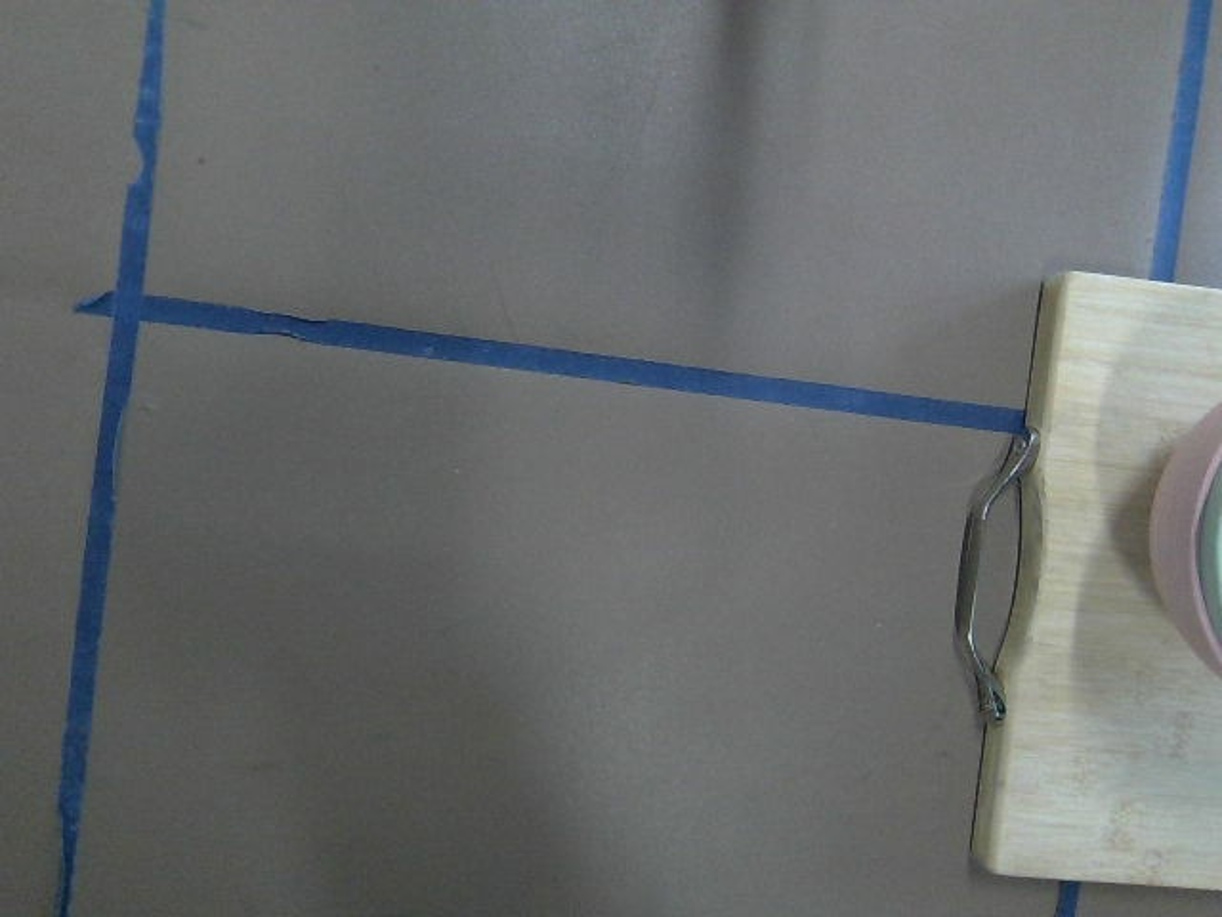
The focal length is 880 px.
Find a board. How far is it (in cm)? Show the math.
Location: (1100, 768)
Endpoints: (1095, 879), (1134, 282)
Size in the image = sqrt((1134 - 1095)**2 + (879 - 282)**2) = 598 px
Physical size ~ 23.6 cm
Depth = focal length * physical size / size in the image = 880 * 23.6 / 598 = 34.7 cm
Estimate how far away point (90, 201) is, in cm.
32.9
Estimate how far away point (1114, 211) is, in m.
0.355
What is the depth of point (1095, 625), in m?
0.345
